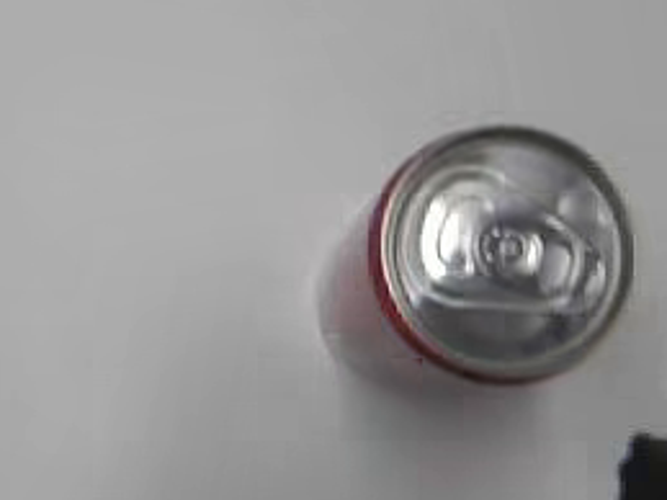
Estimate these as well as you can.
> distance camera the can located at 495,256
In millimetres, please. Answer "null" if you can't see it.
259 mm
